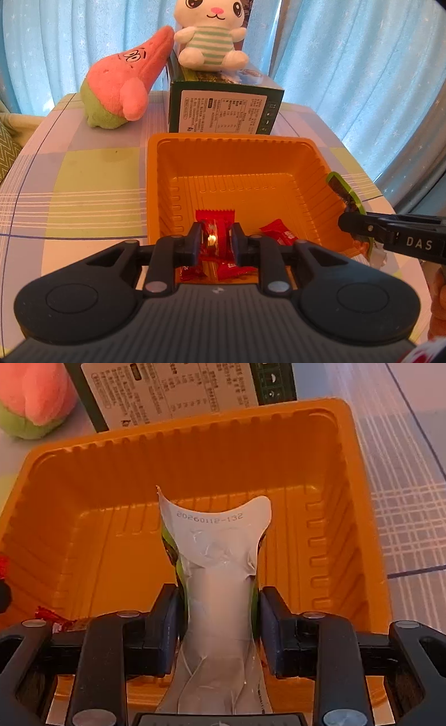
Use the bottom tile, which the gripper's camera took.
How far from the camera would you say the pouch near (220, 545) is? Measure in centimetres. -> From the viewpoint of this photo, the pouch near (220, 545) is 14.4 centimetres away.
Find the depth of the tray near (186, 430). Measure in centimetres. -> Seen from the camera, the tray near (186, 430) lies at a depth of 31.4 centimetres.
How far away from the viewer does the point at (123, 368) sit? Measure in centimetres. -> The point at (123, 368) has a depth from the camera of 35.4 centimetres.
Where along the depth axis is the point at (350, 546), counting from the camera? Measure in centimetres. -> Along the camera's viewing axis, the point at (350, 546) is 24.5 centimetres out.
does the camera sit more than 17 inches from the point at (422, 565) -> no
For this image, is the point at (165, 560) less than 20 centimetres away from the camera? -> no
